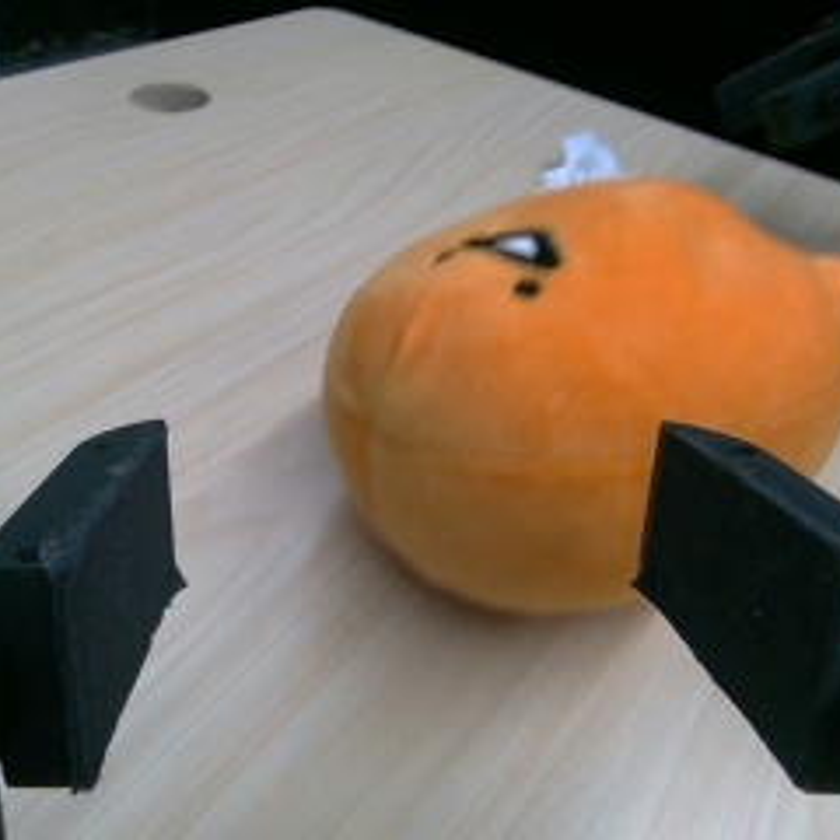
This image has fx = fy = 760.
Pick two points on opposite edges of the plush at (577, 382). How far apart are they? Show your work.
Physical size ≈ 12.3 cm
Endpoints: (374, 530), (777, 239)
Apparent size = √((777 − 374)² + (530 − 239)²) = 497 px
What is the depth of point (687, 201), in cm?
18.6
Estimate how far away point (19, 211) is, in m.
0.358
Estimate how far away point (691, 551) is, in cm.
9.2
